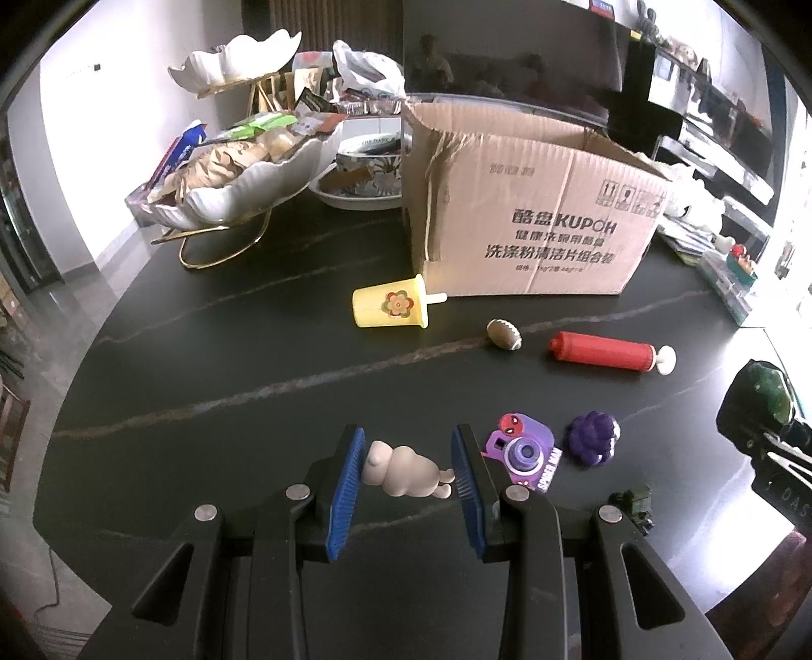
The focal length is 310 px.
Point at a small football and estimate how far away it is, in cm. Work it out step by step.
Location: (504, 334)
Endpoints: (490, 321), (518, 349)
Apparent size = √((518 - 490)² + (349 - 321)²) = 40 px
True size ≈ 3.1 cm
Depth = focal length · true size / apparent size = 310 · 3.1 / 40 = 24.0 cm
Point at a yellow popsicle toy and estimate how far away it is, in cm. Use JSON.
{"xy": [390, 304], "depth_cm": 23.6}
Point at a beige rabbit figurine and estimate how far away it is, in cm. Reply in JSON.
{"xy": [403, 469], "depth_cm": 10.6}
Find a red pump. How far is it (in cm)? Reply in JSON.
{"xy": [604, 352], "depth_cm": 22.3}
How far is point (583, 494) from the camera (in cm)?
17.2
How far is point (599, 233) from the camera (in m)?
0.22
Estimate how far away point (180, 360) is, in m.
0.24
